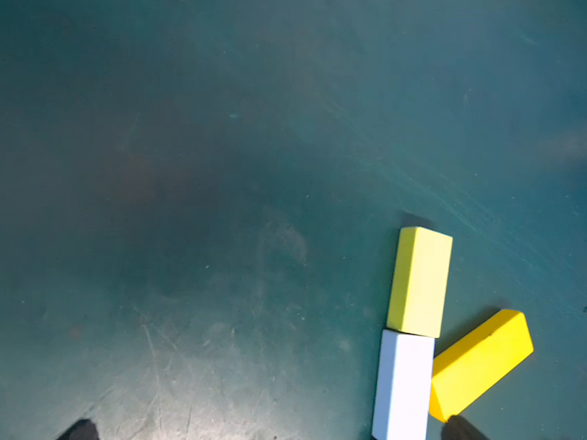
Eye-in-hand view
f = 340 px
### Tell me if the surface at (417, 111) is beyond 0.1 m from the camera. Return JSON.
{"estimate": true}

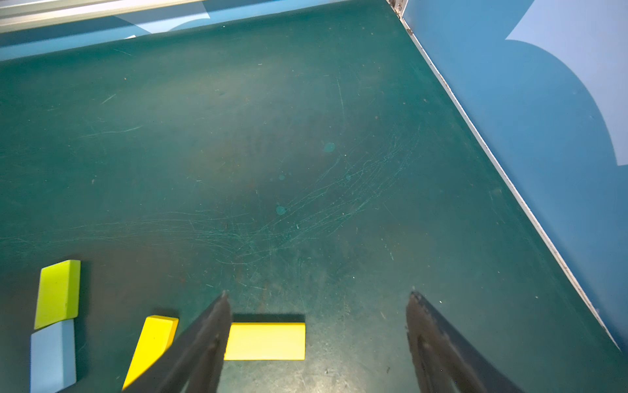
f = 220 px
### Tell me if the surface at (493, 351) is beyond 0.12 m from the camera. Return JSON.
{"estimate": true}

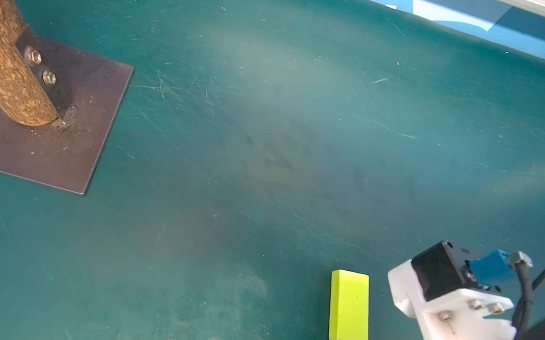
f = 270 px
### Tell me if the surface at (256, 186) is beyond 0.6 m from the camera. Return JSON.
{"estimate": false}

